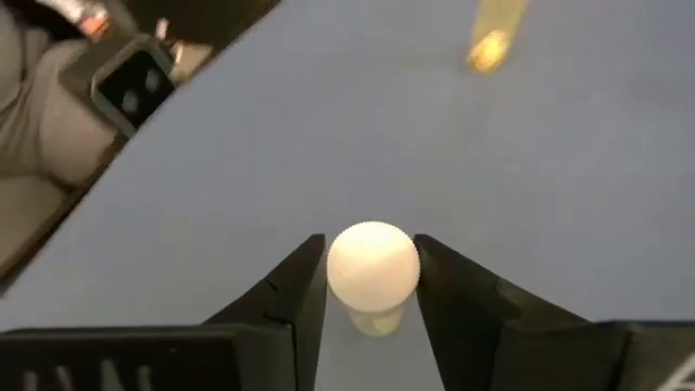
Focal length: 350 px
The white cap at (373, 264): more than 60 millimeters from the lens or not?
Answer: yes
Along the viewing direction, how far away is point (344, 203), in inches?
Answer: about 7.4 inches
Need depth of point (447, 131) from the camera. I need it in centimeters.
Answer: about 20.6 centimeters
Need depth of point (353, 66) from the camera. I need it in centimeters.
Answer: about 23.9 centimeters
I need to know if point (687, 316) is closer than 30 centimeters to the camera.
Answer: yes
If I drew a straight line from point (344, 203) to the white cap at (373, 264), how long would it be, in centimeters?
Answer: about 9.5 centimeters
